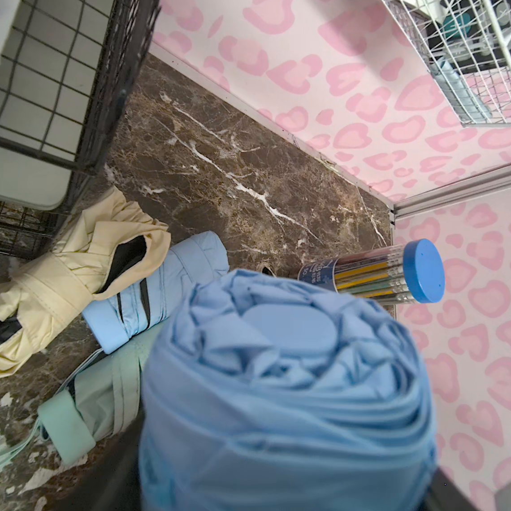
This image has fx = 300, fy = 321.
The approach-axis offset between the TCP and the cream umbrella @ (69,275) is 146 millimeters.
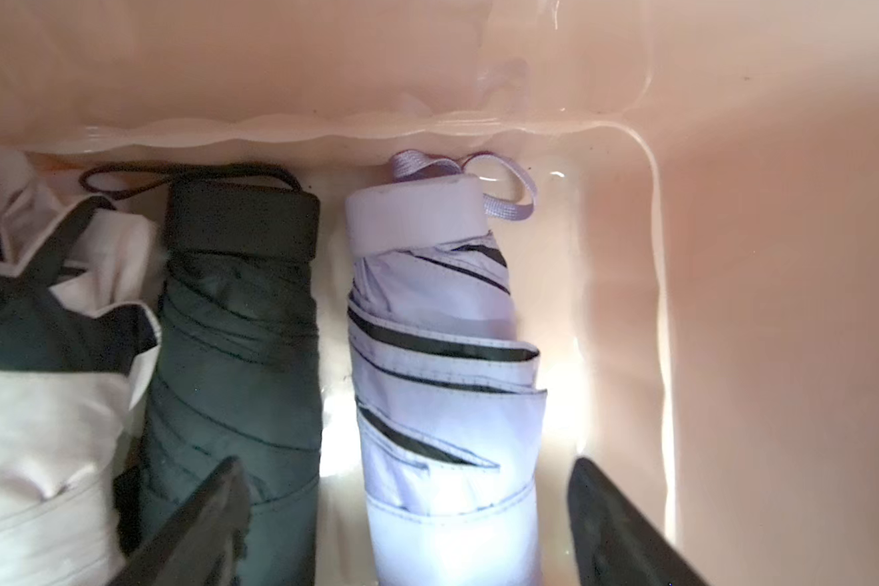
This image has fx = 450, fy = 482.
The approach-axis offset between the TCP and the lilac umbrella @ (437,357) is 55 millimeters.
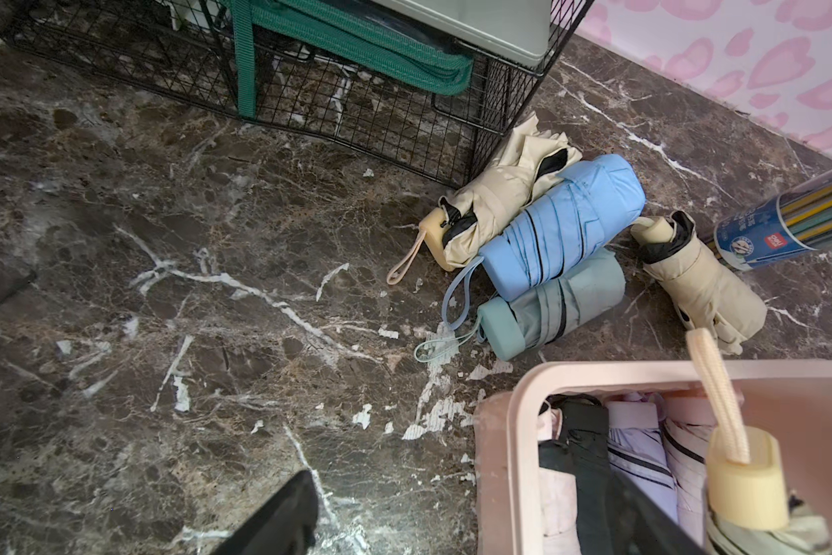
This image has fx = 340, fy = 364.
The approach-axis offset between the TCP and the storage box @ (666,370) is 101 millimeters.
